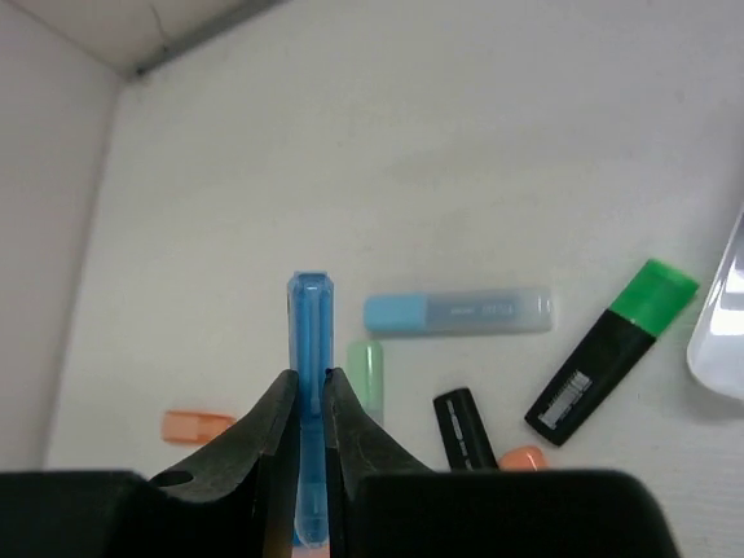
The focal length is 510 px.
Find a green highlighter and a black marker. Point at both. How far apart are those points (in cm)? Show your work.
Green highlighter: at (365, 356), depth ≈ 33.3 cm
Black marker: at (659, 291), depth ≈ 24.9 cm
Offset in the image plane ≈ 14.4 cm
Depth offset = 33.3 - 24.9 = 8.4 cm
Total distance = sqrt(offset in the image plane^2 + depth offset^2) = sqrt(14.4^2 + 8.4^2) = 16.7 cm
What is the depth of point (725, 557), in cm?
22.5
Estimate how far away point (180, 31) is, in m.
0.599
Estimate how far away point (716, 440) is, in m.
0.235
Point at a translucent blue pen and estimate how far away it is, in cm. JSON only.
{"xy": [311, 288], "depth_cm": 15.5}
